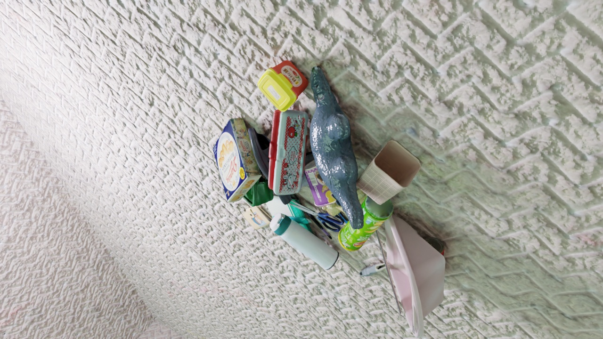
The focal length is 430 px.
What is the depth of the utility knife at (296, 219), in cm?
131.6
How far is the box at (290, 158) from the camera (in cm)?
102.0
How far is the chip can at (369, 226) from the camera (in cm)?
107.7
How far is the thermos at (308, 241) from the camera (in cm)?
129.4
